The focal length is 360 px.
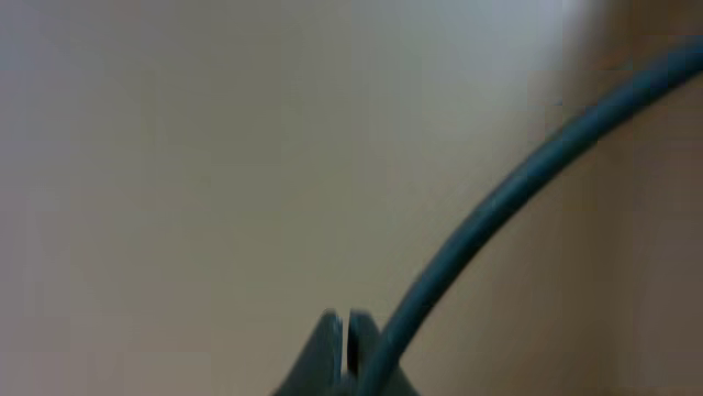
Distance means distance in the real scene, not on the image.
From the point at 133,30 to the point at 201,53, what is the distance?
2.59 inches

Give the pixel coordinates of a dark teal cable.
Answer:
[527,165]

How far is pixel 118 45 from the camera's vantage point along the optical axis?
1.152ft

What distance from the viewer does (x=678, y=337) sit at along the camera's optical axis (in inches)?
21.64

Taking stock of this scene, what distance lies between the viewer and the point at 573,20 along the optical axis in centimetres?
49.4

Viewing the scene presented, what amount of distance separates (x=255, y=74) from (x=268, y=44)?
36 mm

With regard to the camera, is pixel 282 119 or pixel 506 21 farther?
pixel 506 21

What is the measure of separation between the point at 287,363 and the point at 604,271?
1.683 ft

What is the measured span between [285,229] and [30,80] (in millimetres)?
286

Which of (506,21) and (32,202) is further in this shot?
(506,21)

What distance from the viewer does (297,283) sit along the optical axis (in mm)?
435

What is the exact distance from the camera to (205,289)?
40.5 centimetres

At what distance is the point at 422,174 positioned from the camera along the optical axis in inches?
18.18

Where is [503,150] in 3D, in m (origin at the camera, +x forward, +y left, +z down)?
(0.491, -0.215, -0.065)

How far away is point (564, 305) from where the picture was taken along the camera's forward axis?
557 millimetres

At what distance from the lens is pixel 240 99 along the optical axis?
38.9 centimetres

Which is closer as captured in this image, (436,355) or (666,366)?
(436,355)

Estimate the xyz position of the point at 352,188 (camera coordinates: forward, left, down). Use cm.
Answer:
(43.8, -0.5, -1.1)
